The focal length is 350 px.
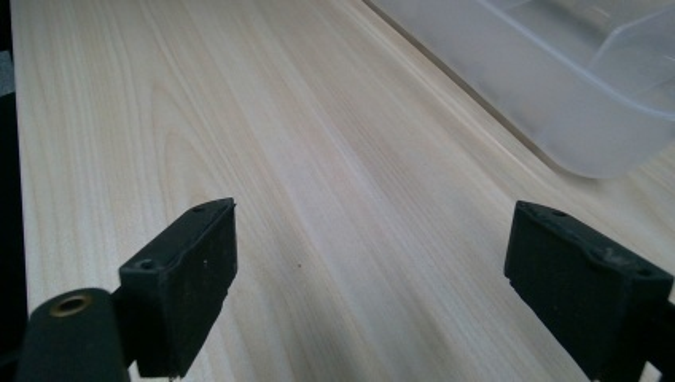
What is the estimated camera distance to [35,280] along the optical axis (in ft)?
0.442

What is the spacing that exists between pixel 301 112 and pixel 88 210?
11.1cm

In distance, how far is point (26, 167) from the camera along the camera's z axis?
0.164 metres

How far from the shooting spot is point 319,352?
12.2 centimetres

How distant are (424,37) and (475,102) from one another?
0.050 meters

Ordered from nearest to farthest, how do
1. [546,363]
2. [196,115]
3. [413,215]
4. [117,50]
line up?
[546,363] → [413,215] → [196,115] → [117,50]

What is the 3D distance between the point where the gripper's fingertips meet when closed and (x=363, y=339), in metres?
0.049

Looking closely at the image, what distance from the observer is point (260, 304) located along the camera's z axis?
0.131 meters

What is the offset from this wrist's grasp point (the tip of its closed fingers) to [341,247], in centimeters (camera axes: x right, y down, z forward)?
(-0.7, 1.7, 3.2)

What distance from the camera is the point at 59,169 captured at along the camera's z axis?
164mm

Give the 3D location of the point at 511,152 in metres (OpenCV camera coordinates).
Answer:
(0.088, -0.020, 0.174)

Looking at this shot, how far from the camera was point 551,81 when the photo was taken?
143 mm

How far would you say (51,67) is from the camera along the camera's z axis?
0.205 meters

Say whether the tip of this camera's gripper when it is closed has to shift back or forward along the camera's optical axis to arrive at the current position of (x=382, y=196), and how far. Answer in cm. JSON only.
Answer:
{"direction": "forward", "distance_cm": 4.6}

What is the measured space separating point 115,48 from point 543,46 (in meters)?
0.239

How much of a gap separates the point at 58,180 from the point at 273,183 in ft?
0.331

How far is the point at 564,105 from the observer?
14.3 centimetres

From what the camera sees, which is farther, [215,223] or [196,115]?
[196,115]

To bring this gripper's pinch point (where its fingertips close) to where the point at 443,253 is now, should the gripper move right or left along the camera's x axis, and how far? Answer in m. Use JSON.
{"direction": "right", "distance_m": 0.035}

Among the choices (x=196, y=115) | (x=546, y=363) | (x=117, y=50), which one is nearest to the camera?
(x=546, y=363)

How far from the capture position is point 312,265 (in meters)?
0.140

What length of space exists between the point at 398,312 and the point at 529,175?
94 millimetres

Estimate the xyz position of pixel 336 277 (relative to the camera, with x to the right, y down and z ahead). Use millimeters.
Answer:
(0, 35, 138)

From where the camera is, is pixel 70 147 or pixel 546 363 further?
pixel 70 147

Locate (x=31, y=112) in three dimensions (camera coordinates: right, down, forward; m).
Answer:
(-0.164, -0.042, 0.185)

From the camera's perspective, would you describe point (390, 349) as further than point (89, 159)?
No

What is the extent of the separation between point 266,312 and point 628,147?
15.5 cm
